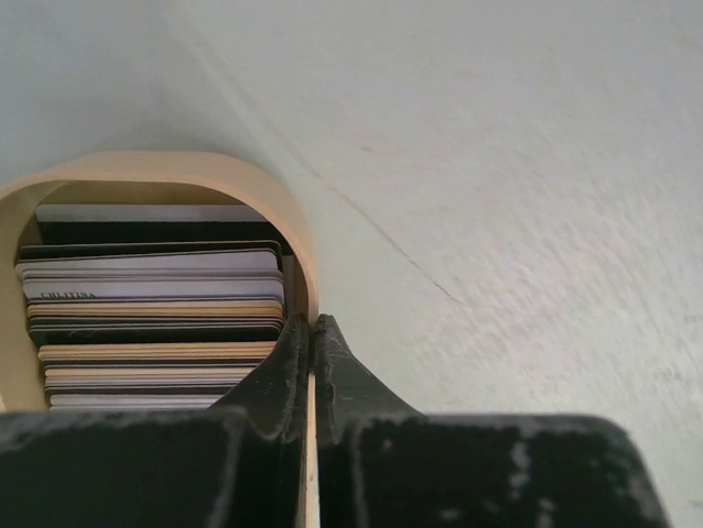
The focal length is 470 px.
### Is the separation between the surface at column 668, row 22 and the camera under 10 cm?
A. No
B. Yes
A. No

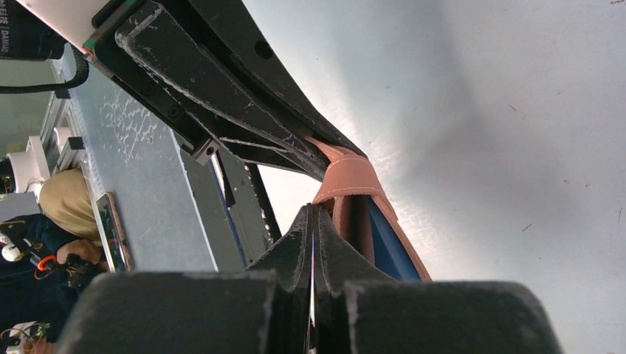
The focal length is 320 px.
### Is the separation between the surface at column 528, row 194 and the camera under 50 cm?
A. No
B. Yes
B. Yes

